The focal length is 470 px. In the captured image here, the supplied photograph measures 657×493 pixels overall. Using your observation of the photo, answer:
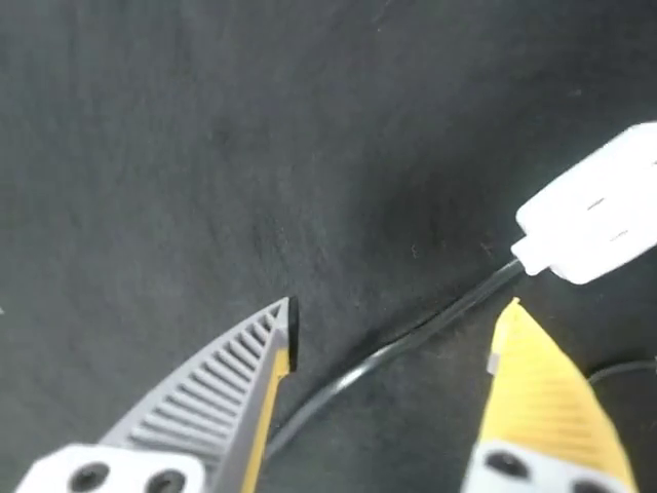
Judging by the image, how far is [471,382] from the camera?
6.69 inches

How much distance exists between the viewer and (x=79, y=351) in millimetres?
180

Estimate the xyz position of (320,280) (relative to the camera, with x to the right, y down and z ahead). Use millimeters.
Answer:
(1, 15, 169)

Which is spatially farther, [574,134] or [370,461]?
[370,461]

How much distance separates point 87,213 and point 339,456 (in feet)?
0.429

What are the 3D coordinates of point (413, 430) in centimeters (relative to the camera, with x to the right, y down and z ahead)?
(3.6, 7.1, 17.4)

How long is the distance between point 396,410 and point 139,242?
11.3cm

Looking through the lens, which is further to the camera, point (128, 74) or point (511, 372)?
point (128, 74)

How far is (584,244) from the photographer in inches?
5.63

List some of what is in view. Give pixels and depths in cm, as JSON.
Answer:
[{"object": "outlet socket", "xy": [601, 221], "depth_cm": 14.0}]

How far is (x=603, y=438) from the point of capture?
80mm

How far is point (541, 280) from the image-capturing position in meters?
0.162

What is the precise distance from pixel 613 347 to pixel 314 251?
0.110 metres

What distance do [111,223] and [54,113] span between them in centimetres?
4.3

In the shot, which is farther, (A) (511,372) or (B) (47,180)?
(B) (47,180)

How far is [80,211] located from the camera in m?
0.172

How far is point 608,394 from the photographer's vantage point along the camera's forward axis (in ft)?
0.548

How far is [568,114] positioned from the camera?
6.05 inches
